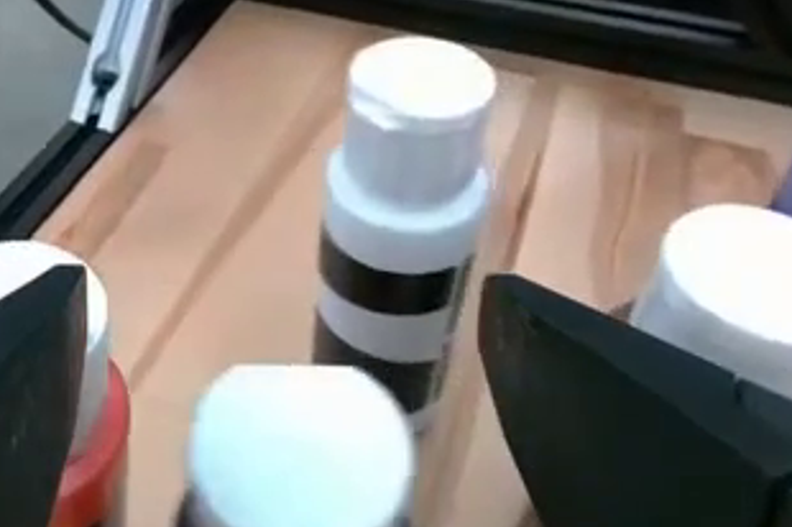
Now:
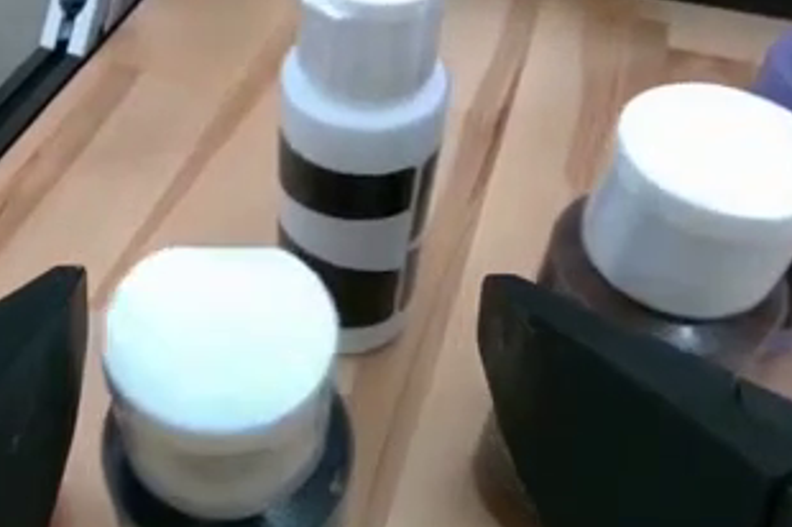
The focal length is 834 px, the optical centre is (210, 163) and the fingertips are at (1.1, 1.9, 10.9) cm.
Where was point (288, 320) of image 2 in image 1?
[368, 439]
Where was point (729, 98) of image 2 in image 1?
[769, 222]
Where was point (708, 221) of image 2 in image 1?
[756, 346]
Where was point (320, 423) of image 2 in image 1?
out of view
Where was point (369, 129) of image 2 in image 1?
[412, 230]
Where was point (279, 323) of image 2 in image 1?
[359, 442]
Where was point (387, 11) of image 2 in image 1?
[434, 124]
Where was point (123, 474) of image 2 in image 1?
out of view
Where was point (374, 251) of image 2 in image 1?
[412, 345]
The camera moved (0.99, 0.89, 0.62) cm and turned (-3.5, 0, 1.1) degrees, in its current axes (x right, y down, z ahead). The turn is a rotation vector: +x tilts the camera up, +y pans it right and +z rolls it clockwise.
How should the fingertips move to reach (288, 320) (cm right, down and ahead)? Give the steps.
Same point in image 1: (368, 439)
Lens distortion: small
With the camera's turn undone = (368, 439) rotated by (3.5, 0, -1.1) degrees = (370, 381)
Parallax in x = 370 - 288 = 82 px
Pixels from centre = 370 - 210 = 160 px
Depth = (focal length * move right - pixels from centre * move ahead) / parallax = (834 * 0.99 - 160 * 0.62) / 82 = (825.66 - 99.2) / 82 = 726.46 / 82 = 8.9 cm
Right of the camera = (x - centre x) * depth / focal length = (288 - 210) * 8.9 / 834 = 0.8 cm
Down from the camera = (y - centre y) * depth / focal length = (320 - 163) * 8.9 / 834 = 1.7 cm
From the fingertips = (right, down, depth) - fingertips = (0.8, 1.7, 8.9) - (1.1, 1.9, 10.9) = (-0.3, -0.2, -2.0) cm
Would closing now pinch that exact spot? yes
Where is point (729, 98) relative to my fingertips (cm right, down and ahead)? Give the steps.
Same point in image 1: (769, 222)
Lens distortion: small
With the camera's turn undone = (769, 222) rotated by (3.5, 0, -1.1) degrees = (768, 160)
Parallax in y = 160 - 98 = 62 px
Pixels from centre = 160 - 163 = -3 px
Depth = (focal length * move down - pixels from centre * move ahead) / parallax = (834 * 0.89 - (-3) * 0.62) / 62 = (742.26 - (-1.86)) / 62 = 744.12 / 62 = 12.0 cm
Right of the camera = (x - centre x) * depth / focal length = (729 - 210) * 12.0 / 834 = 7.5 cm
Down from the camera = (y - centre y) * depth / focal length = (98 - 163) * 12.0 / 834 = -0.9 cm
From the fingertips = (right, down, depth) - fingertips = (7.5, -0.9, 12.0) - (1.1, 1.9, 10.9) = (6.4, -2.8, 1.1) cm
Would closing now pinch that exact spot? no
